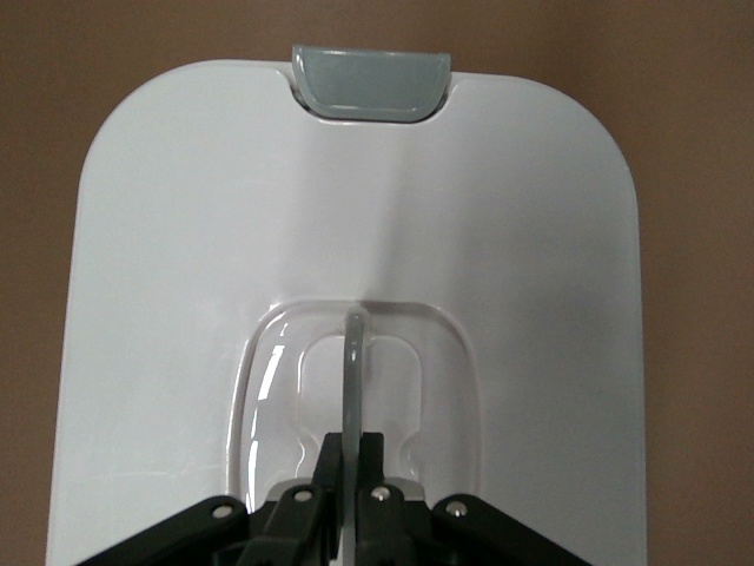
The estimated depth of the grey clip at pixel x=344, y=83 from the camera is 195 mm.
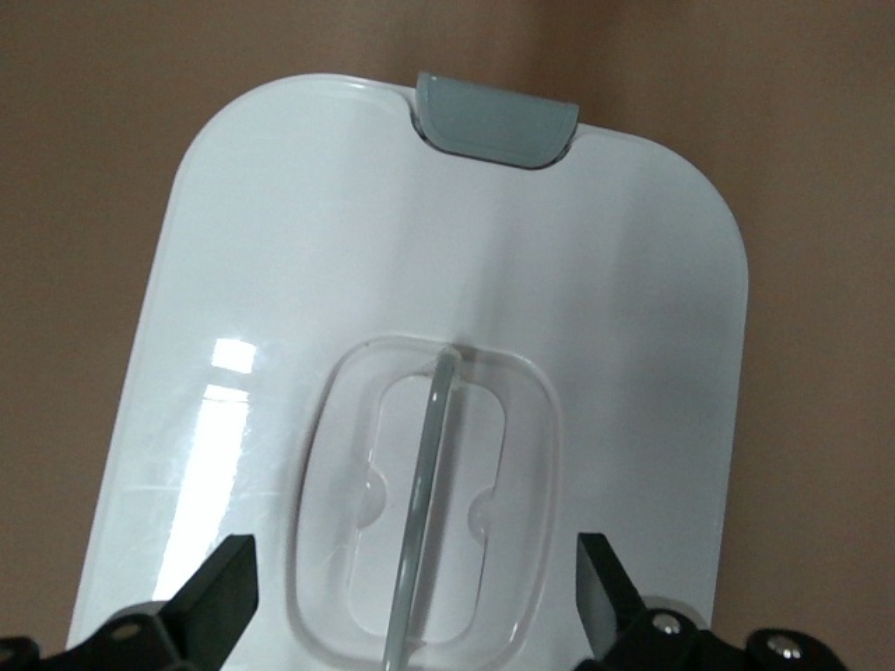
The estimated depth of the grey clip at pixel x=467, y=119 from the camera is 257 mm.
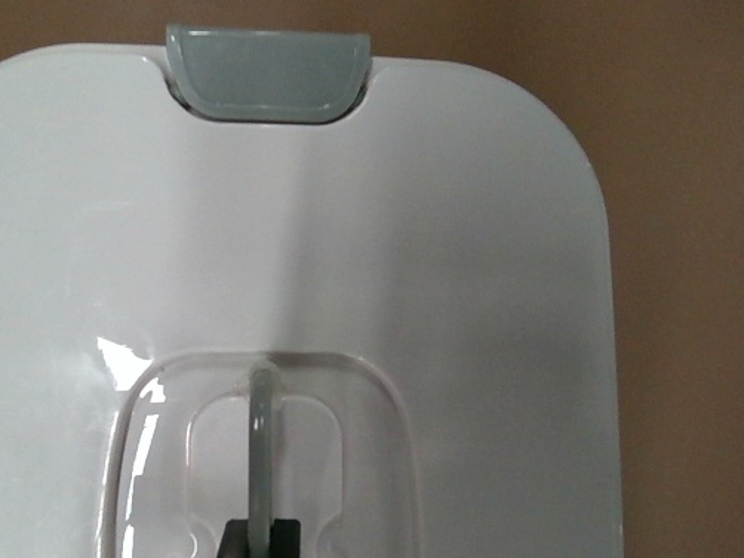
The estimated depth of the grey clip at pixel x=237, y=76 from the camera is 201 mm.
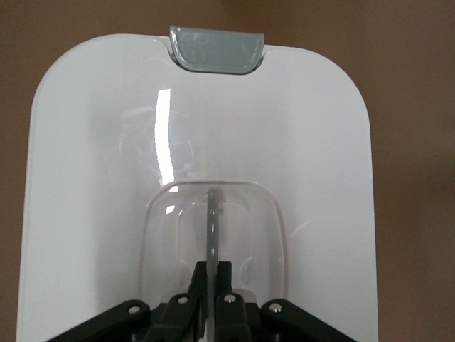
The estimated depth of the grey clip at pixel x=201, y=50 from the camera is 185 mm.
